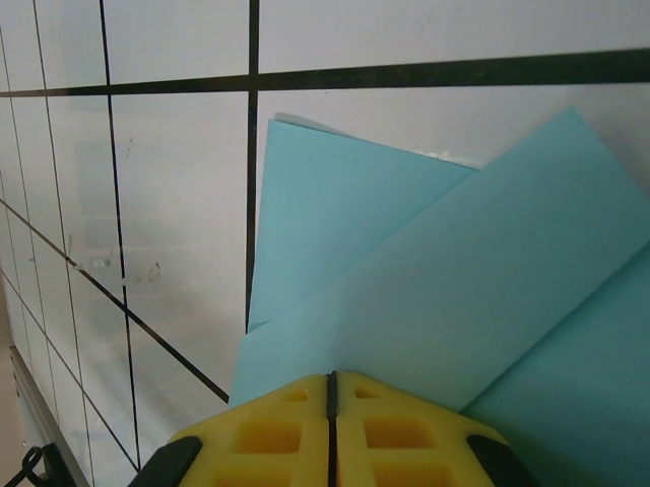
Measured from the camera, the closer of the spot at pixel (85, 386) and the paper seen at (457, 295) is the paper seen at (457, 295).
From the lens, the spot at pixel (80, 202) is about 8.5 inches away.
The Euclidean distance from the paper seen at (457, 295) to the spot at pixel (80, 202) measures 8.5 inches.
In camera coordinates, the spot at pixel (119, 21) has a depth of 5.8 inches.
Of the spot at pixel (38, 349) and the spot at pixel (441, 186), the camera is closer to the spot at pixel (441, 186).
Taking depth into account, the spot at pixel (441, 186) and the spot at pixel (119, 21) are 5.7 inches apart.
